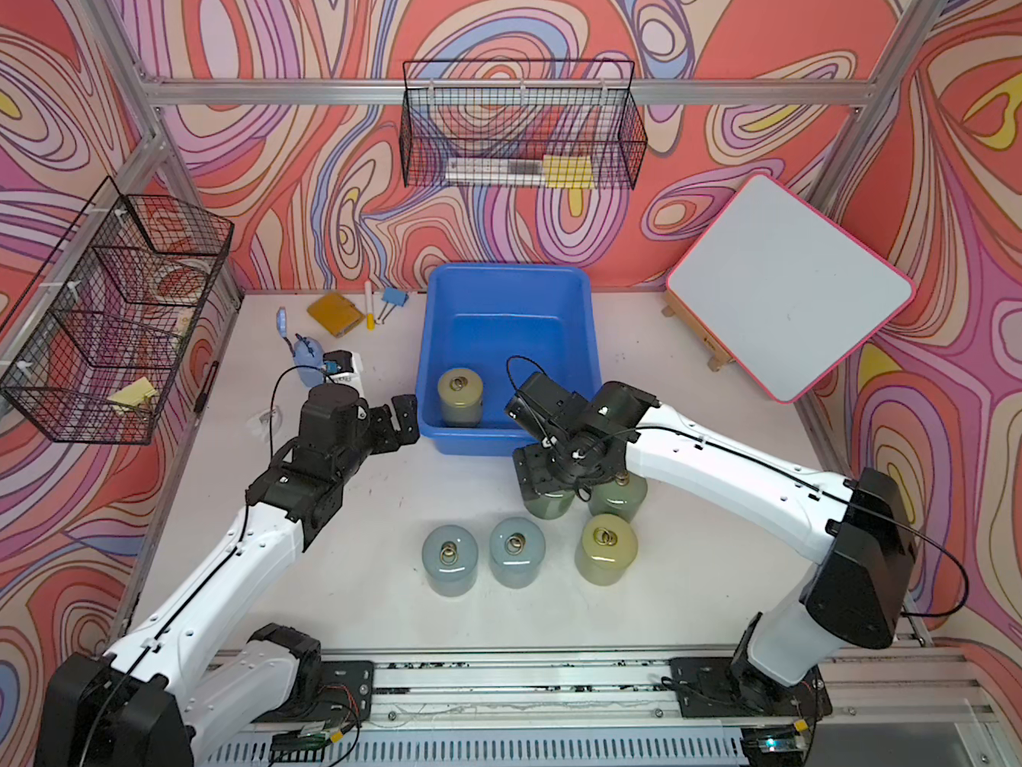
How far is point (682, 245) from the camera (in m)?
1.156
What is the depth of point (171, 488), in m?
0.984
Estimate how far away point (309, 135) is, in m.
0.987
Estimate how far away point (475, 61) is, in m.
0.903
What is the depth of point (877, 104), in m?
0.909
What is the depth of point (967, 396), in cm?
75.1
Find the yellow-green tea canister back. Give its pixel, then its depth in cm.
(607, 546), 78.6 cm
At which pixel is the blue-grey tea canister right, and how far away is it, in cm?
(517, 543), 78.2 cm
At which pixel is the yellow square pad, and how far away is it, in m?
(334, 311), 1.178 m
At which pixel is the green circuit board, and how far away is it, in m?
(308, 738), 0.718 m
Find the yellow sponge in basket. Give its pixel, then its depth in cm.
(138, 390), 72.8 cm
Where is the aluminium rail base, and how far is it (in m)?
(565, 714), 0.740 m
